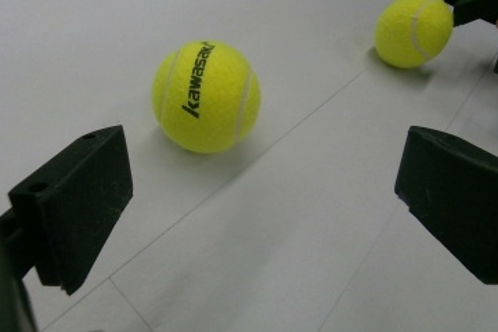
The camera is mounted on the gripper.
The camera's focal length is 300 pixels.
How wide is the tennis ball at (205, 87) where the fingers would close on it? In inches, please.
2.4 inches

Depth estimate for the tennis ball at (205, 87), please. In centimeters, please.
15.4 centimeters

